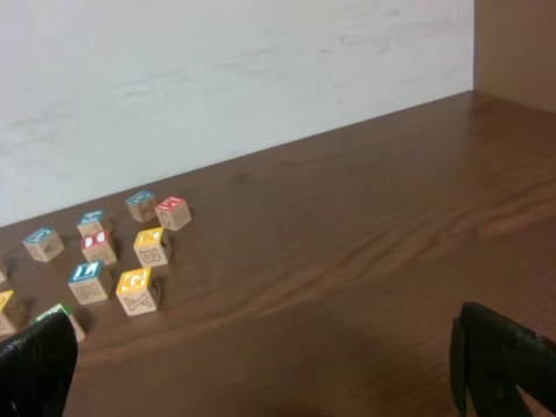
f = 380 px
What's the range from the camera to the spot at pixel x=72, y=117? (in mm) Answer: 526
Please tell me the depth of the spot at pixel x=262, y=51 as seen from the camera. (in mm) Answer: 562
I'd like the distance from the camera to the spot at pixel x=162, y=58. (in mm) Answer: 526
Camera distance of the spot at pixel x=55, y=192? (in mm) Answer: 566
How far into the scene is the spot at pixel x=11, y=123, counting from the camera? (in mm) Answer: 505
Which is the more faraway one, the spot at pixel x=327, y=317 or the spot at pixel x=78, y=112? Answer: spot at pixel x=78, y=112
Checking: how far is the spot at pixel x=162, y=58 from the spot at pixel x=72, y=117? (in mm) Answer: 157
